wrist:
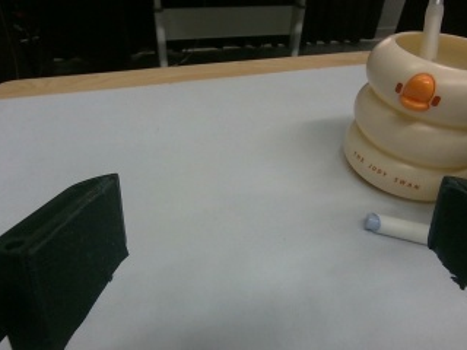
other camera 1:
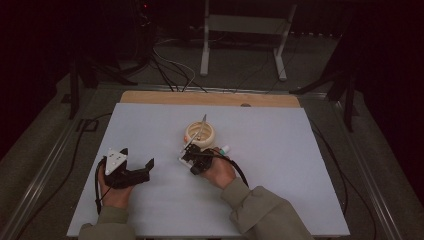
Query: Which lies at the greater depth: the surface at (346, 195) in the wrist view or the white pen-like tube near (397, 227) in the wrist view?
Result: For the surface at (346, 195) in the wrist view versus the white pen-like tube near (397, 227) in the wrist view, the deeper object is the surface at (346, 195) in the wrist view.
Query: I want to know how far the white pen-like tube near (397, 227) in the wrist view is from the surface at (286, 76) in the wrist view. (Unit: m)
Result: Taking depth into account, the white pen-like tube near (397, 227) in the wrist view and the surface at (286, 76) in the wrist view are 0.258 m apart.
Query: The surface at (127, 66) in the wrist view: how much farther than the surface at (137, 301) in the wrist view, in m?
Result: The depth gap between the surface at (137, 301) in the wrist view and the farther surface at (127, 66) in the wrist view is 1.485 m.
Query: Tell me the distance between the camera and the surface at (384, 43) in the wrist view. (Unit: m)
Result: The range from the camera to the surface at (384, 43) in the wrist view is 0.214 m.
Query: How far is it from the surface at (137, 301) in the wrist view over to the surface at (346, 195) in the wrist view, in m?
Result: The surface at (137, 301) in the wrist view and the surface at (346, 195) in the wrist view are 0.160 m apart.
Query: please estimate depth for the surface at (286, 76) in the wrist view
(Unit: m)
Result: The camera sees the surface at (286, 76) in the wrist view at a depth of 0.403 m.
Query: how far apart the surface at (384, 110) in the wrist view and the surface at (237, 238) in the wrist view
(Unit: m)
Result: The surface at (384, 110) in the wrist view and the surface at (237, 238) in the wrist view are 0.131 m apart.
